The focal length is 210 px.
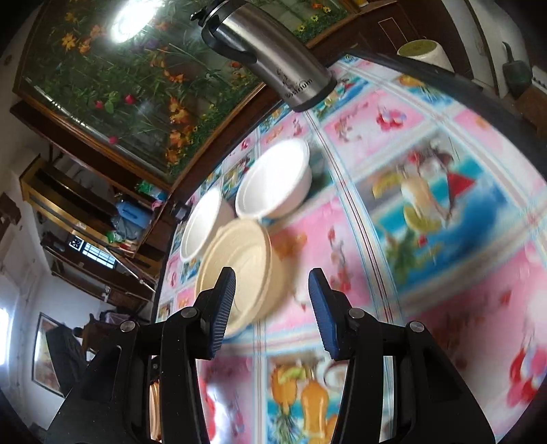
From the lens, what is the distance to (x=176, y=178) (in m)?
1.476

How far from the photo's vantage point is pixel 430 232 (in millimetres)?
133

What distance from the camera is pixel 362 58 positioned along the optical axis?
0.327m

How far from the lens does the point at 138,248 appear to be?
1.771m

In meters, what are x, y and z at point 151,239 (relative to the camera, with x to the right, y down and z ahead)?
(-1.061, 0.146, 1.669)

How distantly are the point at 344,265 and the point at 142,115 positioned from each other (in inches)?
59.24

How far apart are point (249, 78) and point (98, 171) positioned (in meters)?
1.367

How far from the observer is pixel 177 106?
1077mm

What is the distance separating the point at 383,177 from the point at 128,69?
1484 millimetres

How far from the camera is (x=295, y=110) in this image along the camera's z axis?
1.347 feet

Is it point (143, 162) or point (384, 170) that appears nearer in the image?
point (384, 170)

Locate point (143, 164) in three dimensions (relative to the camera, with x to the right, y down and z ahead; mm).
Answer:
(-977, -453, 1366)

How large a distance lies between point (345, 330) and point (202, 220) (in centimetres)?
39.9

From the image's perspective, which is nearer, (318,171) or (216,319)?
(216,319)

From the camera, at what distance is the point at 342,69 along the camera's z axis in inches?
14.60

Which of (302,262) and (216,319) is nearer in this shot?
(216,319)

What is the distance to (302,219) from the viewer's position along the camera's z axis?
0.255 m
